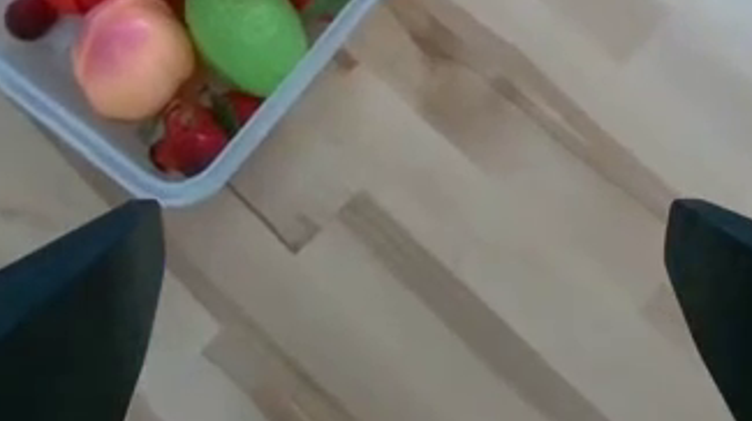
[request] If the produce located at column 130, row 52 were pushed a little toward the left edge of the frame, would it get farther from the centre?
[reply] Yes.
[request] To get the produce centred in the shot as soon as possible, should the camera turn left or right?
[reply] Left.
